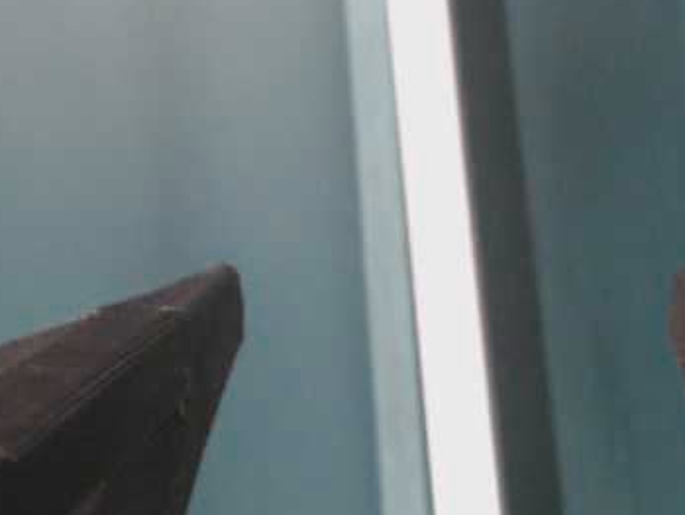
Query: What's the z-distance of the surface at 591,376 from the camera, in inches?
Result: 13.3 inches
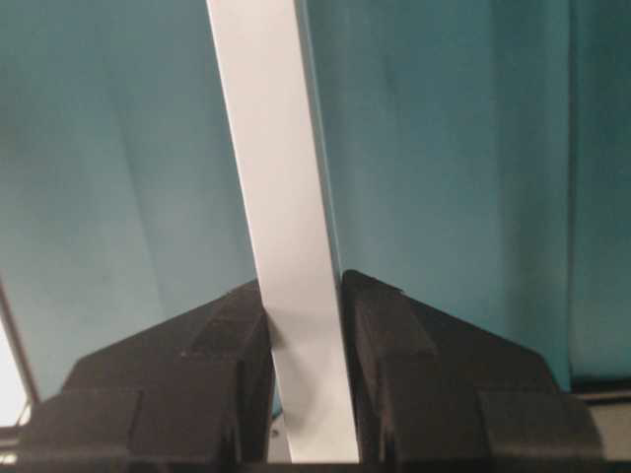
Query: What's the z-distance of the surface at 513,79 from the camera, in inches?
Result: 18.0 inches
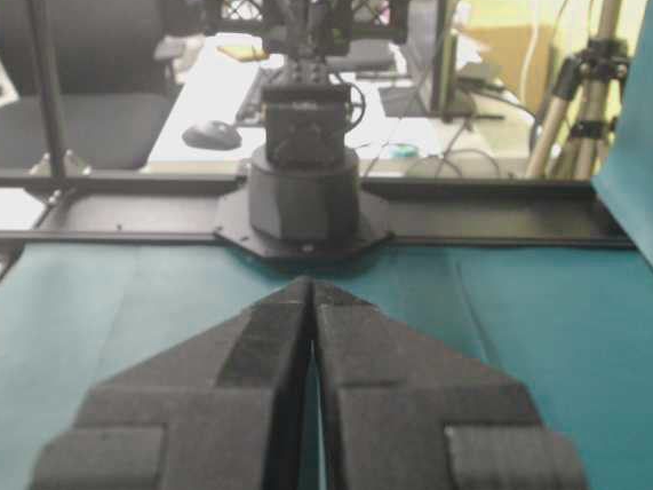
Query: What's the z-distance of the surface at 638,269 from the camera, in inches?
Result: 27.0 inches
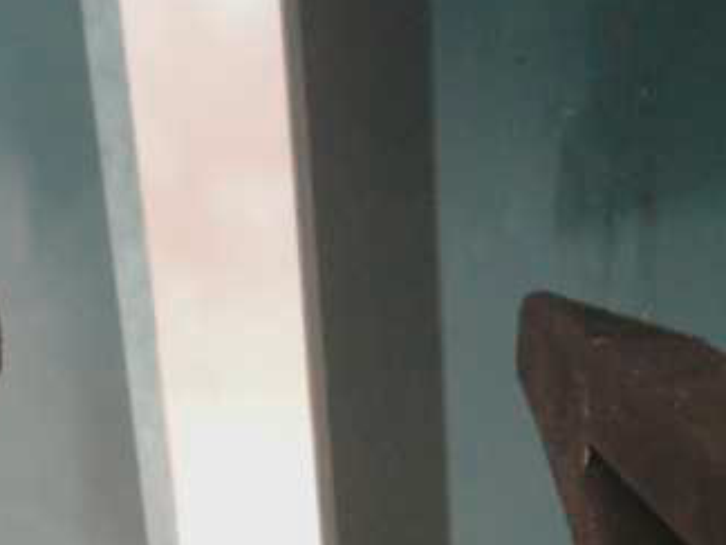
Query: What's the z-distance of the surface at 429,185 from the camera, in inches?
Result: 7.1 inches
